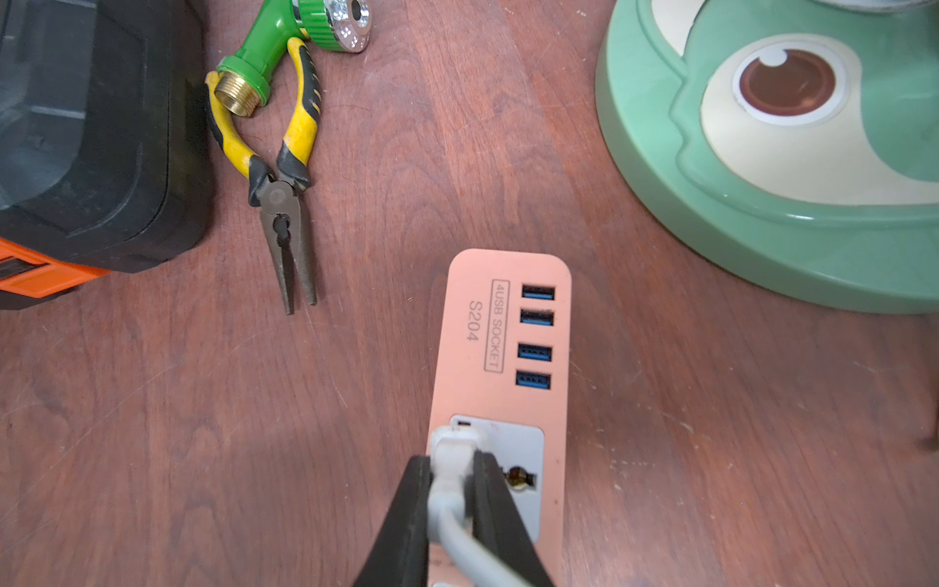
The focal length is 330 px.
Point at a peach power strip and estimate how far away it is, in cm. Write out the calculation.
Pixel: (500, 384)
Endpoints: (431, 416), (566, 419)
Size in the image = sqrt((566 - 431)**2 + (419 - 416)**2) = 135 px
True size ~ 4.5 cm
Distance = focal length * true size / size in the image = 330 * 4.5 / 135 = 11.0 cm
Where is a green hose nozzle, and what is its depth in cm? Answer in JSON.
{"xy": [334, 23], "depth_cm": 19.9}
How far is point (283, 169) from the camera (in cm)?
19.0
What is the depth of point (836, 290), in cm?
13.3
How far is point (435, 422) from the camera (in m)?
0.113
